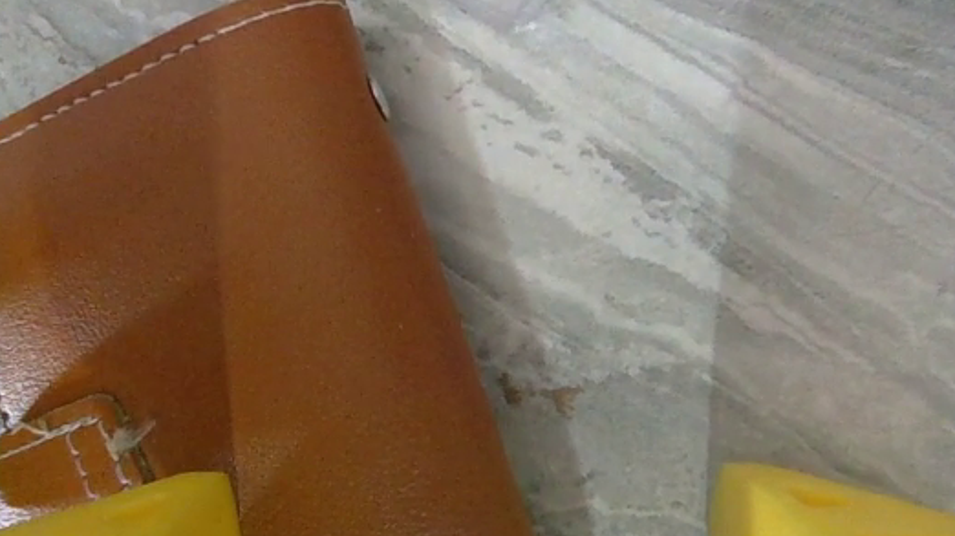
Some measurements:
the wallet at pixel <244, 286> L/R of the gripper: left
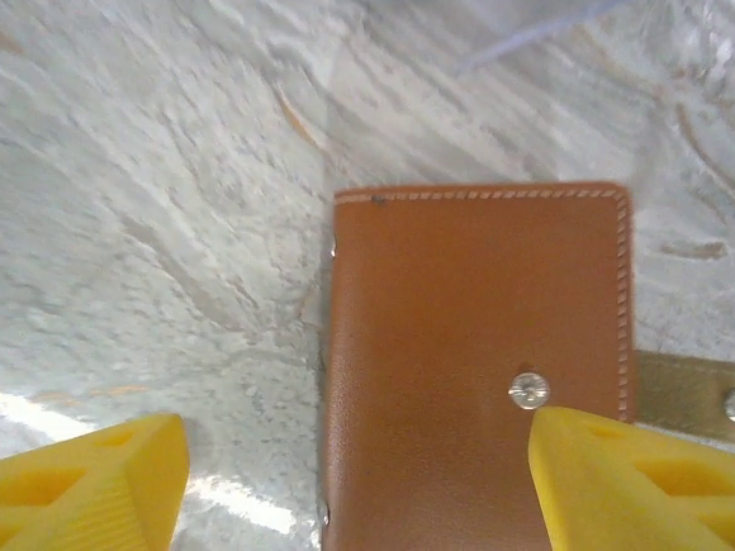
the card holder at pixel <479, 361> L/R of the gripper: right
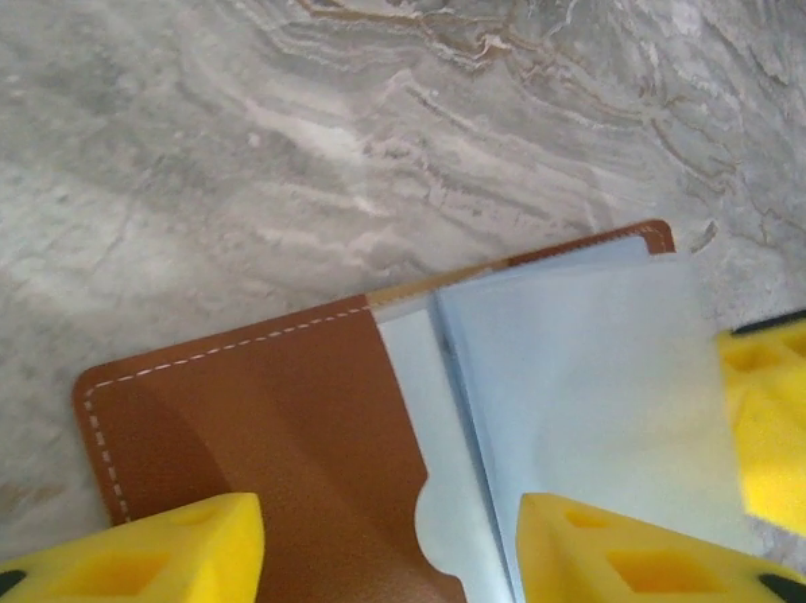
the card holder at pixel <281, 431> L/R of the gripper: left
